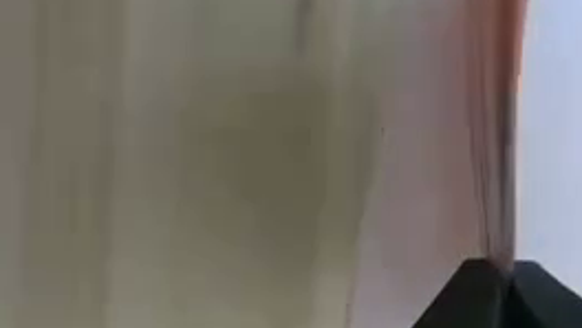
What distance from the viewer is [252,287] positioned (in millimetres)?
164

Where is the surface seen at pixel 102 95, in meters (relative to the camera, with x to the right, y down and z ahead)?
(-0.038, -0.014, 0.162)

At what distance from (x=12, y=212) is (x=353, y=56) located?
0.257 feet

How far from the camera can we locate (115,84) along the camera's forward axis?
0.162m

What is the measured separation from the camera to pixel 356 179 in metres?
0.162

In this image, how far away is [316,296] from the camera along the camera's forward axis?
0.540 feet

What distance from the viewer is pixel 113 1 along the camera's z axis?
16.1cm

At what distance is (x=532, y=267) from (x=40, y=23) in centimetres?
11.4

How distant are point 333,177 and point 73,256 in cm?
5.7

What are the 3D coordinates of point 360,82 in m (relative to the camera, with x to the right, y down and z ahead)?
(0.016, -0.018, 0.162)

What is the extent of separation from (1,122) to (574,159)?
118 mm

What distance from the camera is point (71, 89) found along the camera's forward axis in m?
0.162

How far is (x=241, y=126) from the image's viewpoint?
162 millimetres

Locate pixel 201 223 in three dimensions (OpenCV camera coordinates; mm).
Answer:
(-18, 13, 164)

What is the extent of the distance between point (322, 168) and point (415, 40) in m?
0.035

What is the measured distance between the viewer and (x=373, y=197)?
16.1cm

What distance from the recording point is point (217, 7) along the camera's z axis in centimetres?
16.1
